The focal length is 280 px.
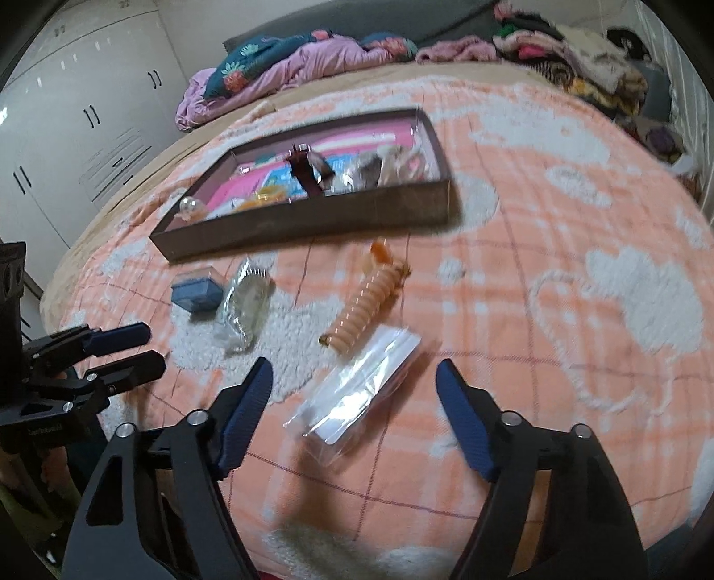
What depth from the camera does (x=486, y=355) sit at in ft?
0.42

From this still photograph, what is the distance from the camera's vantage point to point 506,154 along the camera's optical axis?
0.24m

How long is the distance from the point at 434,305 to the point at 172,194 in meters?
0.50

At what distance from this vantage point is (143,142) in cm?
160.8

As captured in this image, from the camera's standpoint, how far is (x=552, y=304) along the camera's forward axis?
13.2 cm

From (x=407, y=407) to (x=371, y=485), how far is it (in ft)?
0.14

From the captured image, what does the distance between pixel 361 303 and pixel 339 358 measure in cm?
3.4

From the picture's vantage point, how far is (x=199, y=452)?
0.186 ft

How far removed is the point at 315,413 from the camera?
128 millimetres

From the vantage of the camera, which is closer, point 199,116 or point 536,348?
point 536,348

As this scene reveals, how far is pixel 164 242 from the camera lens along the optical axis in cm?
23.9

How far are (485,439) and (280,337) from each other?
14.0 centimetres

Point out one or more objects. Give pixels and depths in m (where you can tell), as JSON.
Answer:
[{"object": "orange clip", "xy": [366, 308], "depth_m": 0.153}, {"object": "clear bag", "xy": [357, 393]}]

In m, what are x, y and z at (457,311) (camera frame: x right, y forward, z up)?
(0.059, 0.151, -0.011)

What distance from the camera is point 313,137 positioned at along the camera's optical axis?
355 mm

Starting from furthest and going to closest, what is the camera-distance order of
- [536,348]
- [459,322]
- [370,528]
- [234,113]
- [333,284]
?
[234,113]
[333,284]
[459,322]
[536,348]
[370,528]

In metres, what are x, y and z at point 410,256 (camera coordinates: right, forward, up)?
(0.039, 0.185, 0.025)

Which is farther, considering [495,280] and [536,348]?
[495,280]
